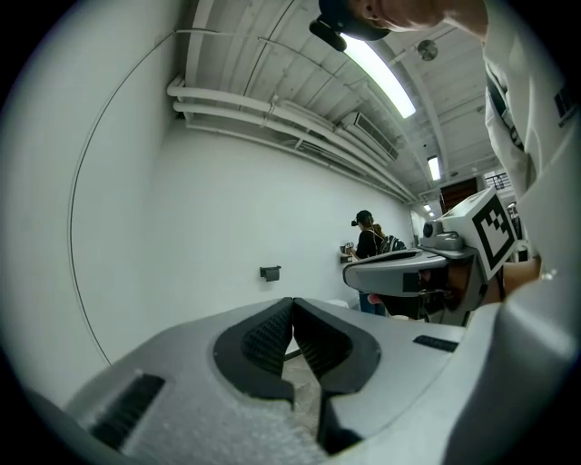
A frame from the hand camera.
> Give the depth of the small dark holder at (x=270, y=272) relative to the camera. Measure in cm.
120.0
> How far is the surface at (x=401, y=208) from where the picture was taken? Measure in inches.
144.3
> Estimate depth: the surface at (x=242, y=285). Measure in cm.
115.8
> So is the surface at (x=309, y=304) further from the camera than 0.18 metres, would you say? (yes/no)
no
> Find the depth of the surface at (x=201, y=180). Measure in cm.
111.5
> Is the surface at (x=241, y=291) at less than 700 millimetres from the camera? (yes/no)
no
